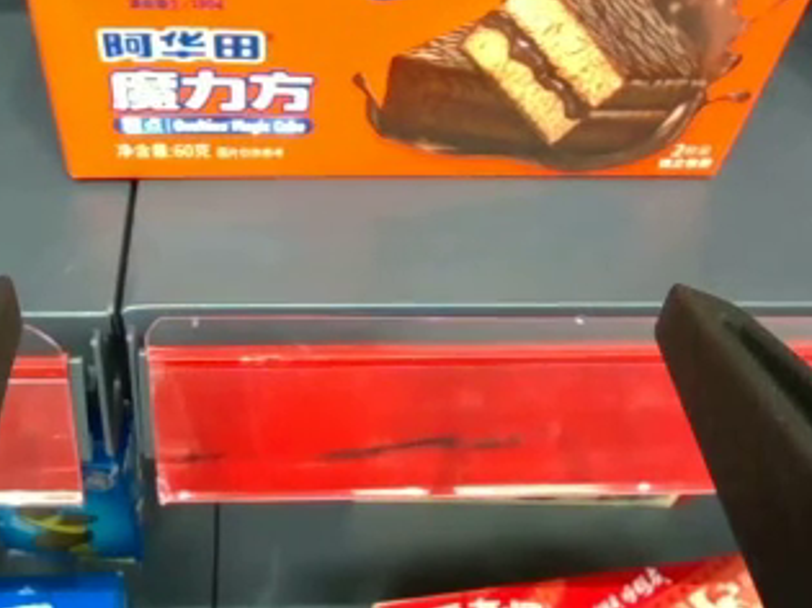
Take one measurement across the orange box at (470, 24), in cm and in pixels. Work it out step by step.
Real size ≈ 17.6 cm
Endpoints: (37, 24), (795, 24)
Apparent size = 795 − 37 = 758 px
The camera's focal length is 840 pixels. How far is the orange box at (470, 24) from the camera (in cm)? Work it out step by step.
Distance = focal length × real size / apparent size = 840 × 17.6 / 758 = 19.5 cm
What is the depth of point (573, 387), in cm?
19.9
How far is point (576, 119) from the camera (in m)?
0.215
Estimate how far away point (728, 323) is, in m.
0.108
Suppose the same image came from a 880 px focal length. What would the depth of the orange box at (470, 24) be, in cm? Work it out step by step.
Distance = focal length × real size / apparent size = 880 × 17.6 / 758 = 20.4 cm
